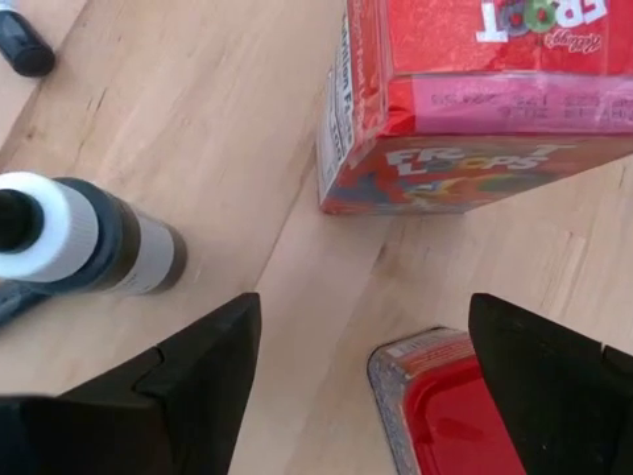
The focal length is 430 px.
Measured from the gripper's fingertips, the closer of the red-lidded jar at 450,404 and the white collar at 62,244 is the red-lidded jar.
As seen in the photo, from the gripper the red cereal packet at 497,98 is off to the right.
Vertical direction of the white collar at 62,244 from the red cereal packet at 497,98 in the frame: down
